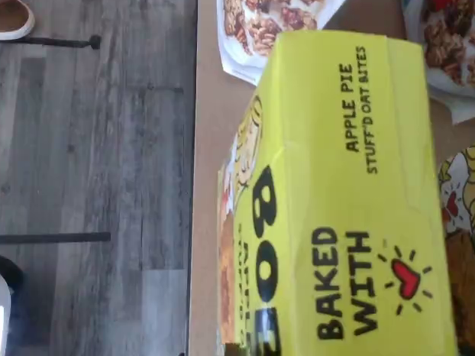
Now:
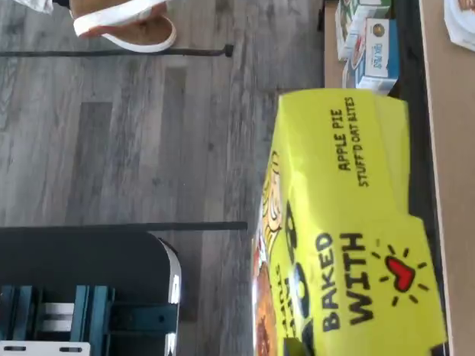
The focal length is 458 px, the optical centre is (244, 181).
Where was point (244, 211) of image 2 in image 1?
[108, 221]
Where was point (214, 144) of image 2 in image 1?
[75, 146]
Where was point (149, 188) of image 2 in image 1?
out of view
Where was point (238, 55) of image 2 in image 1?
[106, 48]
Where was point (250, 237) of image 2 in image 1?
[112, 250]
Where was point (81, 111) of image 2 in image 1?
out of view
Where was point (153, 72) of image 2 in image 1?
[6, 62]
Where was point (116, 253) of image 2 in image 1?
out of view
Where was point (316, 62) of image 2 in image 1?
[191, 60]
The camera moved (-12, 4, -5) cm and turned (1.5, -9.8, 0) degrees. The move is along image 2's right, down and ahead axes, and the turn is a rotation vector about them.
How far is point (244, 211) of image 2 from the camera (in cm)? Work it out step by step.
In image 1: (108, 221)
Lens distortion: small
Without the rotation = (108, 221) rotated by (-1.5, 9.8, 0) degrees = (190, 232)
Shift in x = 190 - 244 = -54 px
Pixels from centre = 190 - 244 = -54 px
Depth = (focal length * move right - pixels from centre * move ahead) / shift = (458 * (-12) - (-54) * (-5)) / (-54) = (-5496 - 270) / (-54) = -5766 / (-54) = 106.8 cm
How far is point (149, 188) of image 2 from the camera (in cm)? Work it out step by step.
In image 1: out of view, so can't triangulate
Depth by eye ≈ 109.5 cm
